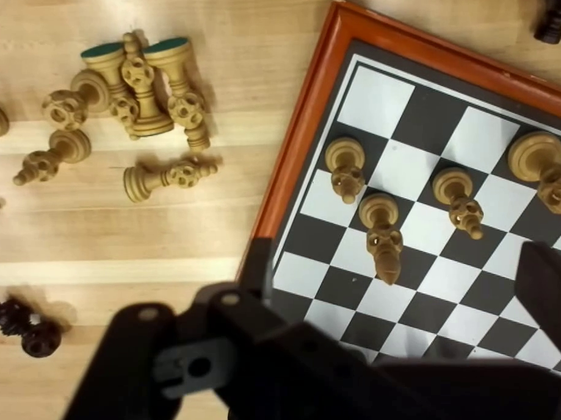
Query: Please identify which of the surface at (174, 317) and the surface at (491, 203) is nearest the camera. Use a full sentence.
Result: Out of the surface at (174, 317) and the surface at (491, 203), closest to the camera is the surface at (174, 317).
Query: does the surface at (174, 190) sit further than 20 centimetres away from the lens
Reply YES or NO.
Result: YES
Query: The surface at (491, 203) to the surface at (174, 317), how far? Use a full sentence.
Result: distance from the surface at (491, 203) to the surface at (174, 317) is roughly 28.8 centimetres
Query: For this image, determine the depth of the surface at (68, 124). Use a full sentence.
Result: The estimated depth of the surface at (68, 124) from the camera is 29.0 centimetres.
